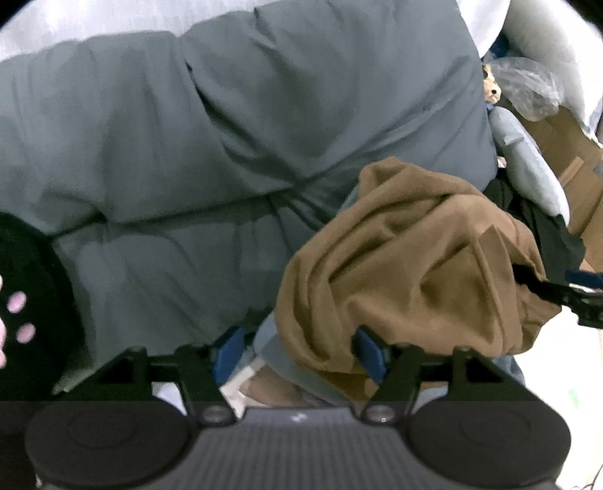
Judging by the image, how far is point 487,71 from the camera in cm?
40.4

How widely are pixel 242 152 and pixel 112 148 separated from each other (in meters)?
0.13

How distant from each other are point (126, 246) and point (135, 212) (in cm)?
3.9

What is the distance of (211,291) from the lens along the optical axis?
298 millimetres

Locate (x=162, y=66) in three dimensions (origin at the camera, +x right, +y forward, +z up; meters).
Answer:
(-0.129, 0.186, 0.182)

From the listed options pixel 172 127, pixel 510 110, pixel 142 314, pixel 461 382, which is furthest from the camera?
pixel 510 110

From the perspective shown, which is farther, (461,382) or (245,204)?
(245,204)

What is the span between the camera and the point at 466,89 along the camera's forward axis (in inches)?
12.87

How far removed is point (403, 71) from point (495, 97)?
33.4cm

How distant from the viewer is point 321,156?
0.975 ft

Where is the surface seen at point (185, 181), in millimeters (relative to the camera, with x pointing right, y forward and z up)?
(-108, 235, 76)

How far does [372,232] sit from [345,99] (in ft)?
0.59

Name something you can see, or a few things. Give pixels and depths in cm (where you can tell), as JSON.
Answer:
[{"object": "grey duvet", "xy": [226, 132], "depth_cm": 23.8}, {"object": "crumpled brown garment", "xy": [414, 271]}, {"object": "black paw-print cushion", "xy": [26, 301]}]

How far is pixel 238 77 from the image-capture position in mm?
218

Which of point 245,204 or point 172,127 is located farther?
point 245,204

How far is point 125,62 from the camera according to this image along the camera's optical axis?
166 millimetres

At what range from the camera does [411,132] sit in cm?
32.4

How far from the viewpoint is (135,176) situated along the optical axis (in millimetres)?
214
